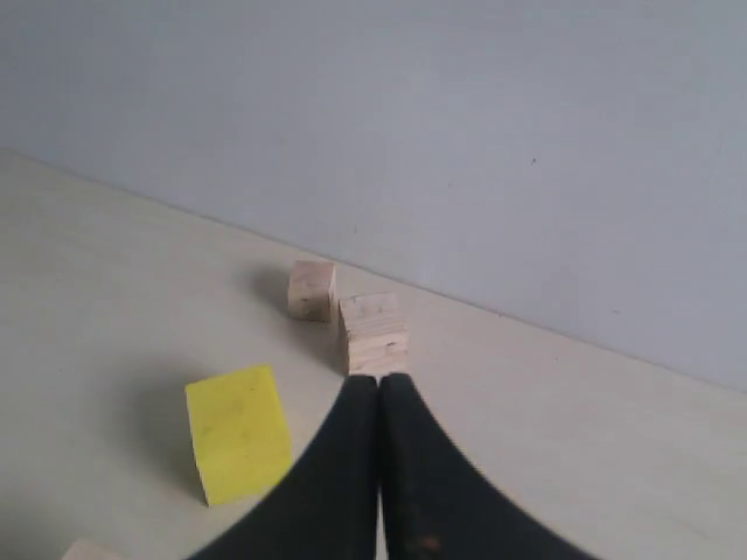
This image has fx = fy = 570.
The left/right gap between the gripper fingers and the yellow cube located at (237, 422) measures 0.088 meters to the left.
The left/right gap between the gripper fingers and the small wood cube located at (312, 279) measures 0.052 meters to the left.
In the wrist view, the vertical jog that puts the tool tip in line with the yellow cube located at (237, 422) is 0.163 meters down.
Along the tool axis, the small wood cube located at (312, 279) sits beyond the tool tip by 0.385 meters.
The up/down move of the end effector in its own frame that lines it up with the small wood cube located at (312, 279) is 0.128 meters down.
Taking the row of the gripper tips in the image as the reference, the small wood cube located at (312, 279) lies above it.
